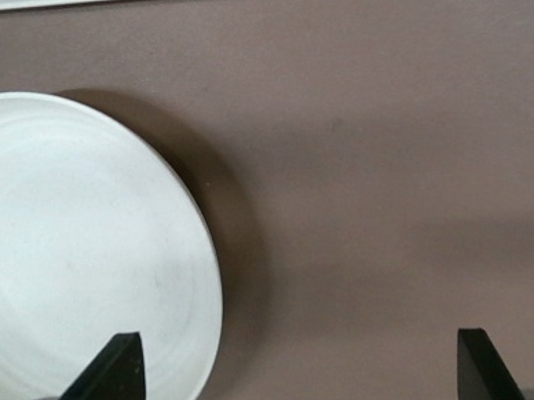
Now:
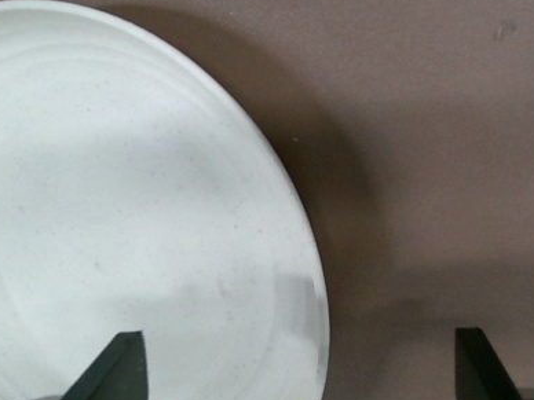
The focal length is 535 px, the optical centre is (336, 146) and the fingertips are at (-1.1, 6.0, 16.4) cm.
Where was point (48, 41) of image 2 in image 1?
[29, 115]
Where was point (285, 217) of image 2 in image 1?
[199, 234]
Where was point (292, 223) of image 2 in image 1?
[203, 238]
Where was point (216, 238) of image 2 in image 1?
[153, 247]
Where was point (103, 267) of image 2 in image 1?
[74, 266]
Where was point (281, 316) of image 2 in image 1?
[196, 301]
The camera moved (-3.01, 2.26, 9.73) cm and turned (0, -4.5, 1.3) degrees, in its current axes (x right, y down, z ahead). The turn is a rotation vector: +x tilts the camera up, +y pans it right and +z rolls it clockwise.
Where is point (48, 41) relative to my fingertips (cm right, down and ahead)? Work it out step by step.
Same point in image 1: (29, 115)
Lens distortion: small
Without the rotation = (29, 115) rotated by (0, 4.5, -1.3) degrees = (82, 122)
Parallax in y = 122 − 41 = 81 px
Pixels from centre = 122 − 146 = -24 px
Depth = (focal length × move down − pixels from centre × move ahead) / parallax = (535 × 2.26 − (-24) × 9.73) / 81 = (1209.1 − (-233.52)) / 81 = 1442.62 / 81 = 17.8 cm
Right of the camera = (x − centre x) × depth / focal length = (48 − 336) × 17.8 / 535 = -9.6 cm
Down from the camera = (y − centre y) × depth / focal length = (41 − 146) × 17.8 / 535 = -3.5 cm
From the fingertips = (right, down, depth) − fingertips = (-9.6, -3.5, 17.8) − (-1.1, 6.0, 16.4) = (-8.5, -9.5, 1.4) cm
If I closed now, would that point be between the fingertips? no
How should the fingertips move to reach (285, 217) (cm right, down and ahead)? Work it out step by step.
Same point in image 1: (199, 234)
Lens distortion: small
Without the rotation = (199, 234) rotated by (0, 4.5, -1.3) degrees = (245, 235)
Parallax in x = 245 − 285 = -40 px
Pixels from centre = 245 − 336 = -91 px
Depth = (focal length × move right − pixels from centre × move ahead) / parallax = (535 × (-3.01) − (-91) × 9.73) / (-40) = (-1610.35 − (-885.43)) / (-40) = -724.92 / (-40) = 18.1 cm
Right of the camera = (x − centre x) × depth / focal length = (285 − 336) × 18.1 / 535 = -1.7 cm
Down from the camera = (y − centre y) × depth / focal length = (217 − 146) × 18.1 / 535 = 2.4 cm
From the fingertips = (right, down, depth) − fingertips = (-1.7, 2.4, 18.1) − (-1.1, 6.0, 16.4) = (-0.6, -3.6, 1.7) cm
If I closed now, would that point be between the fingertips? no
